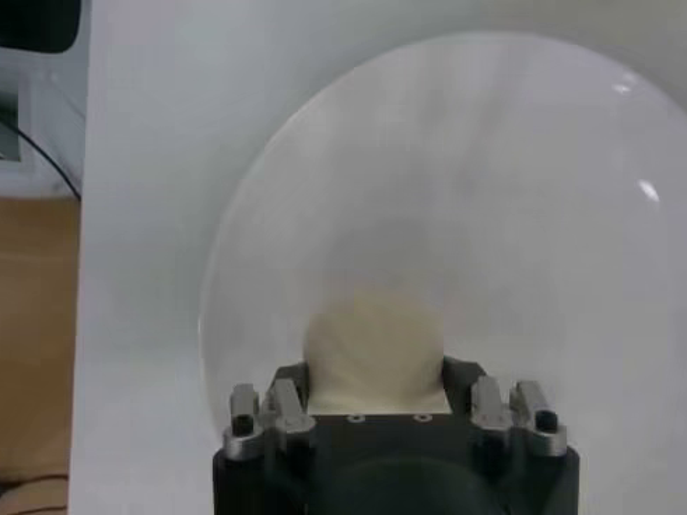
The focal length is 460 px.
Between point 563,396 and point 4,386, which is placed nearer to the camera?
point 563,396

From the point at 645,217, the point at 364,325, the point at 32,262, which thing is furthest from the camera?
the point at 32,262

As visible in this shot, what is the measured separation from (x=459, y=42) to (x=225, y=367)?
0.671 feet

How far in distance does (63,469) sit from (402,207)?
112.2cm

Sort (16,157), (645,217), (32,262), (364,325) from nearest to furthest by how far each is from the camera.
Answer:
(364,325), (645,217), (16,157), (32,262)

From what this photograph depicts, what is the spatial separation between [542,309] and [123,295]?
0.763 feet

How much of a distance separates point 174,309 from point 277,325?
57mm

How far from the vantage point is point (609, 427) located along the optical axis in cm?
26.8

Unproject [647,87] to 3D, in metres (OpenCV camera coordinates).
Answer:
(0.165, -0.092, 0.244)

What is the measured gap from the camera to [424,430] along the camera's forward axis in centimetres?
15.3

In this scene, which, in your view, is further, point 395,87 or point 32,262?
point 32,262

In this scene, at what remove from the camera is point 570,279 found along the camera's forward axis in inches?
10.32

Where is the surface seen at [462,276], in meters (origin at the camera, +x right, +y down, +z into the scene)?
(0.067, 0.011, 0.258)

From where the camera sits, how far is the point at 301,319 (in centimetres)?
24.9

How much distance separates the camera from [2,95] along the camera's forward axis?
2.390 feet

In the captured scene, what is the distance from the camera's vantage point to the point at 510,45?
238 millimetres

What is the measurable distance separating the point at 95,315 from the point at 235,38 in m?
0.164

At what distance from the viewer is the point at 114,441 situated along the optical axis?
24.9cm

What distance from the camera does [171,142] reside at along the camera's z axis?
24.6 cm

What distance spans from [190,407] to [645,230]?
0.907 feet

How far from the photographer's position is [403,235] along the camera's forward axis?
25.3 cm

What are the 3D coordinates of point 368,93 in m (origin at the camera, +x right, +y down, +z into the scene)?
(0.013, -0.083, 0.234)

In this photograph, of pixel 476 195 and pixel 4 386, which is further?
pixel 4 386
